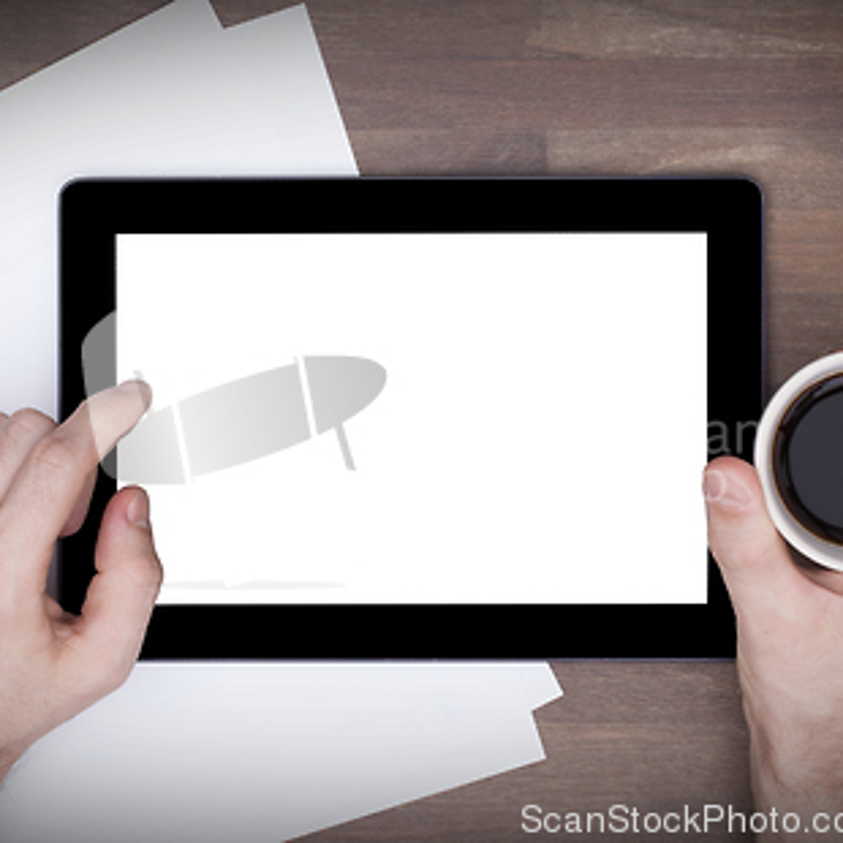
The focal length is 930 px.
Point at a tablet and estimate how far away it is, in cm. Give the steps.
Pixel: (422, 409)
Opposite edges: (63, 387), (754, 425)
Size in the image = √((754 - 63)² + (425 - 387)²) = 692 px
True size ≈ 25.9 cm
Depth = focal length · true size / size in the image = 930 · 25.9 / 692 = 34.8 cm
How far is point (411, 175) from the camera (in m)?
0.363
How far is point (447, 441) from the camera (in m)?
0.349
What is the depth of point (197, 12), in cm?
36.8
